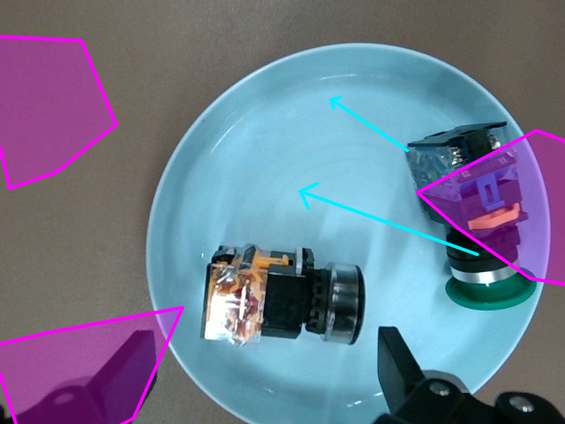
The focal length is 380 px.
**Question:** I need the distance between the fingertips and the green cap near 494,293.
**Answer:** 0.101 m

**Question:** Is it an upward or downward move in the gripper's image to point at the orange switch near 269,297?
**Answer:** up

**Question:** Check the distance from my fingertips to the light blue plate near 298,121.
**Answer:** 0.098 m

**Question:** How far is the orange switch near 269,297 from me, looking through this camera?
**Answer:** 0.154 m

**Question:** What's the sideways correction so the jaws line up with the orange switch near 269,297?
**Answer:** right: 0.001 m

